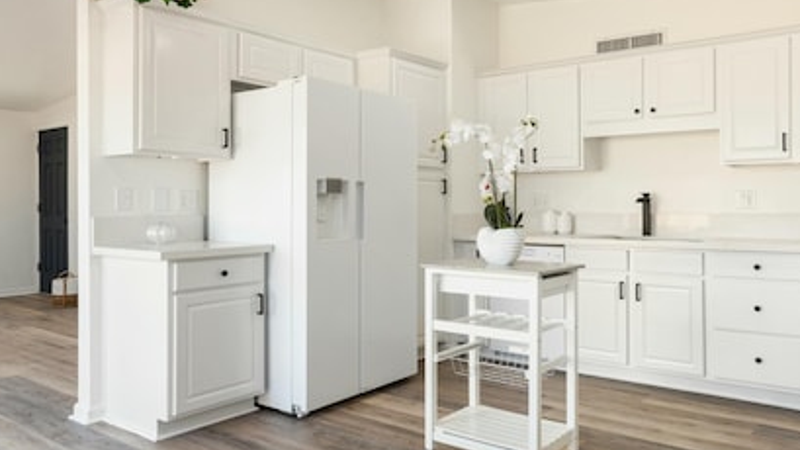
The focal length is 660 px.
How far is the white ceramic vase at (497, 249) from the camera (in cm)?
272.3
